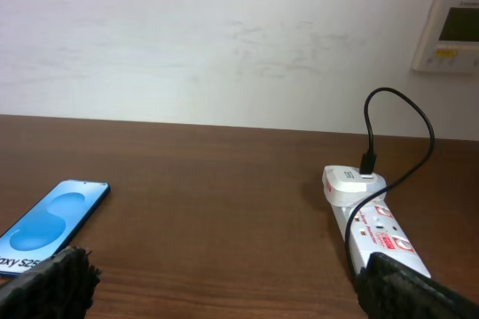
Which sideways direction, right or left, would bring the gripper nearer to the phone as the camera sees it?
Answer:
left
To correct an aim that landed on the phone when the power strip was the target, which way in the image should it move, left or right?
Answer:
right
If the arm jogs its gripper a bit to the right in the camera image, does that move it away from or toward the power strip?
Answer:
toward
